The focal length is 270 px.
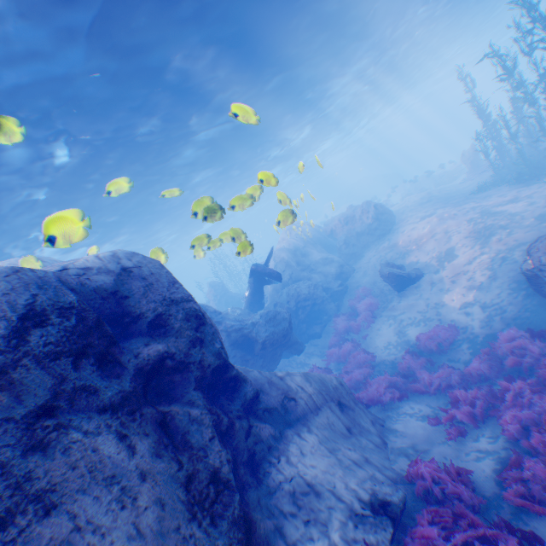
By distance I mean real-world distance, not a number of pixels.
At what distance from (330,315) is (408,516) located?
13154mm

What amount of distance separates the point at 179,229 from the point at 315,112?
2168 cm

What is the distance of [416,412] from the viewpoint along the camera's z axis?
831 cm

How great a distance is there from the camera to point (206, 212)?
6164mm

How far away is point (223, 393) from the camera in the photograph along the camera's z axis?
6.23 m

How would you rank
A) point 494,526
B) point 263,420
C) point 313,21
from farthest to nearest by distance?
point 313,21
point 263,420
point 494,526

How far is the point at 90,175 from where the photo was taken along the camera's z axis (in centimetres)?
1438

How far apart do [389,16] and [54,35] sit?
18.7 m

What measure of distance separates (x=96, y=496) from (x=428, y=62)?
1708 inches

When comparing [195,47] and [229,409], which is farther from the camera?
[195,47]

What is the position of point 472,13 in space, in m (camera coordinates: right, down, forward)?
(17.91, -23.36, 24.55)

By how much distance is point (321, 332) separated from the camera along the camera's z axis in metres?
17.3

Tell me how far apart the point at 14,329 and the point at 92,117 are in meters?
11.0

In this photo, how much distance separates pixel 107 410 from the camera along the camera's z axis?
3701 mm

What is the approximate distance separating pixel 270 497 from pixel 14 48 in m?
12.5

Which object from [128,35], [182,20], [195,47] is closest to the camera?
[128,35]

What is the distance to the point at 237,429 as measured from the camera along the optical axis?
5.55 meters

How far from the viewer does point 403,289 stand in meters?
14.9

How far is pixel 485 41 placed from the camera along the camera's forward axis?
37250mm

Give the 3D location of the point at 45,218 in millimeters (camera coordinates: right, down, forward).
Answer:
(-13091, -3119, 15719)

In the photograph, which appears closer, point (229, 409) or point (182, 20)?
point (229, 409)

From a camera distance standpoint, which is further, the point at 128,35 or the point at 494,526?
the point at 128,35

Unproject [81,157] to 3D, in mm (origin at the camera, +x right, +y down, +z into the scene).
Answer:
(-8912, -5379, 12703)
